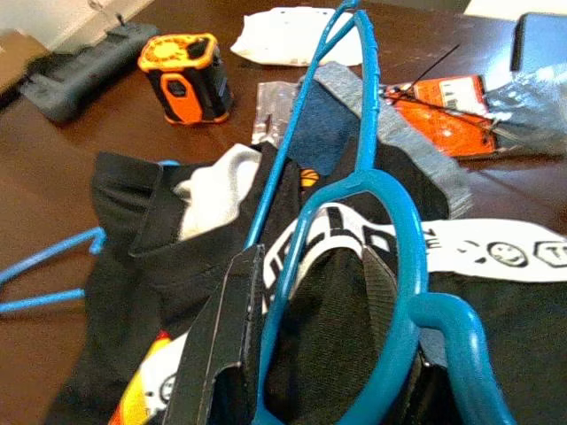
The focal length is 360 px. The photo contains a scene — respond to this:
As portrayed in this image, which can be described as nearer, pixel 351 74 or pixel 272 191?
pixel 272 191

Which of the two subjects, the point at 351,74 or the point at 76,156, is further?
the point at 76,156

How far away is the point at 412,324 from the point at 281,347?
0.06 m

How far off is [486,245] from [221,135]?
333 millimetres

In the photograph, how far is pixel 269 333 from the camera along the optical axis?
0.399 feet

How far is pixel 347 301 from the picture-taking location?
0.373 ft

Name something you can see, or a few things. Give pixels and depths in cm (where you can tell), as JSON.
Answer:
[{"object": "black printed shirt", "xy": [345, 320], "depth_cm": 11.2}, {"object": "hanger", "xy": [354, 191]}]

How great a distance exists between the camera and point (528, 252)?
13.7cm

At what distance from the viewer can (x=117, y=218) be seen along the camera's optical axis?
0.23 metres

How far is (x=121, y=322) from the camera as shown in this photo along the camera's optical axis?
0.20 metres

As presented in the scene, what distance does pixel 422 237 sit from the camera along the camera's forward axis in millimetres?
82

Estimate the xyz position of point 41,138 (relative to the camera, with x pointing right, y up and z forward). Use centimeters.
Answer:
(-31.7, 9.0, 46.7)

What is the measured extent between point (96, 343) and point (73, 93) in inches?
15.63

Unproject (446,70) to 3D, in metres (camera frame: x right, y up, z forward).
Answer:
(0.196, 0.163, 0.421)

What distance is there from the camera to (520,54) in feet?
1.27

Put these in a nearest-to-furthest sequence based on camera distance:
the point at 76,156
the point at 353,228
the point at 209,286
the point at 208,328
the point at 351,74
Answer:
1. the point at 208,328
2. the point at 353,228
3. the point at 209,286
4. the point at 351,74
5. the point at 76,156

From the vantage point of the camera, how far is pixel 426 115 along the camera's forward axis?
37.1cm

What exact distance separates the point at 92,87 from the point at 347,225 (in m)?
0.50
